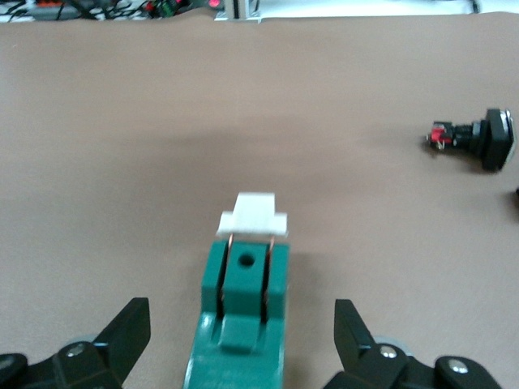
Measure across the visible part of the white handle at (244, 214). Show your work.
Physical size: about 3.8 cm
Edges: (221, 214), (286, 214)
Size in pixels = 286 - 221 = 65 px
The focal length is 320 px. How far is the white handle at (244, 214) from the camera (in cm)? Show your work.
Depth = focal length * physical size / size in pixels = 320 * 3.8 / 65 = 18.7 cm
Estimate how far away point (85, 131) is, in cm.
33.2
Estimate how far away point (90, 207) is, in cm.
25.6
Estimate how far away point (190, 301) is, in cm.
19.8
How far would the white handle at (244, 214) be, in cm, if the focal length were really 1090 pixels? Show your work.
Depth = focal length * physical size / size in pixels = 1090 * 3.8 / 65 = 63.7 cm
